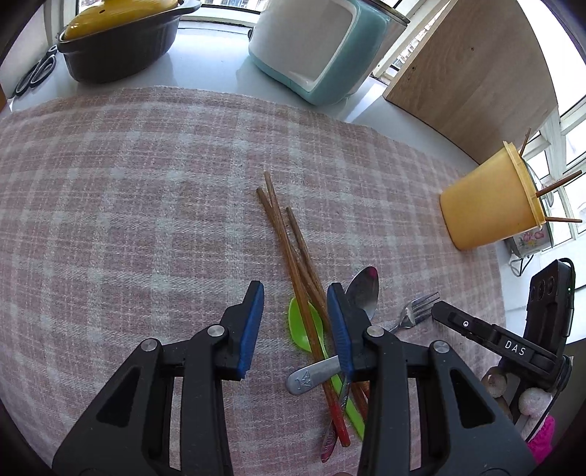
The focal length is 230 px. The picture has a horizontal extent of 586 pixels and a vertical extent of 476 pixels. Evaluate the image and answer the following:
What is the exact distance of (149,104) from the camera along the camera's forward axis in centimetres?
15.5

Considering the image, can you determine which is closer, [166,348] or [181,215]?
[166,348]

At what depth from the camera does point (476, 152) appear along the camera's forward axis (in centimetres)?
44.3

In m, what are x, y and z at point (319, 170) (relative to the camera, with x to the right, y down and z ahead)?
(0.024, -0.056, 0.200)

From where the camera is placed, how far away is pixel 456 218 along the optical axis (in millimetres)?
245

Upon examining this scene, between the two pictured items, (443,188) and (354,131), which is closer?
(354,131)

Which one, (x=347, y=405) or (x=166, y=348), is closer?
(x=166, y=348)

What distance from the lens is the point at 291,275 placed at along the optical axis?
0.153m

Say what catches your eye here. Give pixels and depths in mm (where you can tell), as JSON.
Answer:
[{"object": "pink checked cloth", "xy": [128, 205], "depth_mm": 125}, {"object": "wooden board", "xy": [473, 73]}, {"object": "green plastic spoon", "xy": [296, 323], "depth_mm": 140}, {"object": "metal fork", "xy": [415, 311], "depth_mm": 189}, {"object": "yellow utensil cup", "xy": [487, 205], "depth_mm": 197}, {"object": "metal spoon", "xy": [363, 289], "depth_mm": 162}]

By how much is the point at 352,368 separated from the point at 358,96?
353mm

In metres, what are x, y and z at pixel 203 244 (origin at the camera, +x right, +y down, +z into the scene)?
(-0.059, 0.008, 0.140)

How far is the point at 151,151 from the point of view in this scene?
5.65 inches

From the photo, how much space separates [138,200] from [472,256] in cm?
42.4

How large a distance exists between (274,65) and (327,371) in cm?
29.4

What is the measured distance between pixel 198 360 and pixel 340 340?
2.12 inches

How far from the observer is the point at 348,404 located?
0.431 ft

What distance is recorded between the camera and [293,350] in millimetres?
138

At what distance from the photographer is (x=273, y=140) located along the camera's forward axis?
0.190 metres
